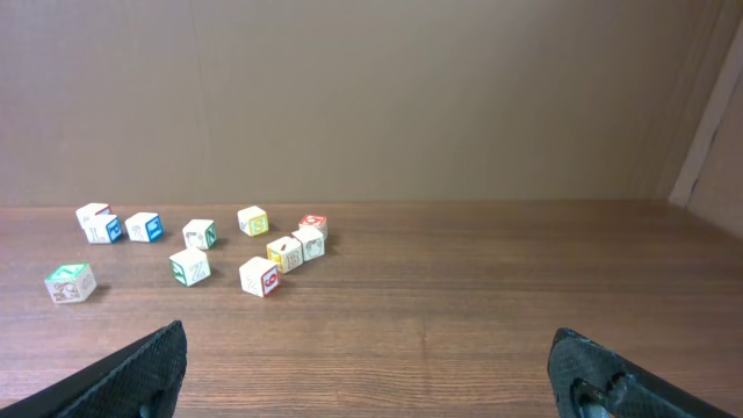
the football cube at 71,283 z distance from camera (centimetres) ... 39
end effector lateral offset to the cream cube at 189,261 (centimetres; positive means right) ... -20
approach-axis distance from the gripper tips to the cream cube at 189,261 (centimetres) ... 29
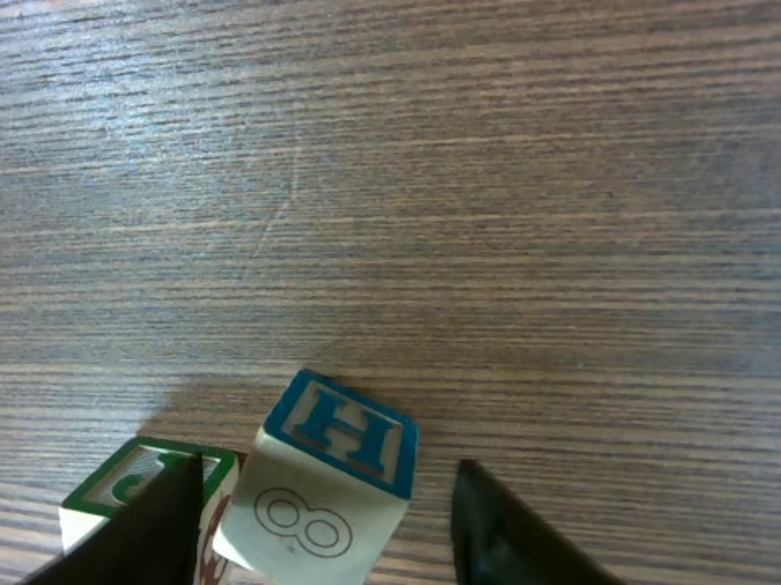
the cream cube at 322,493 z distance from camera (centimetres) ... 10
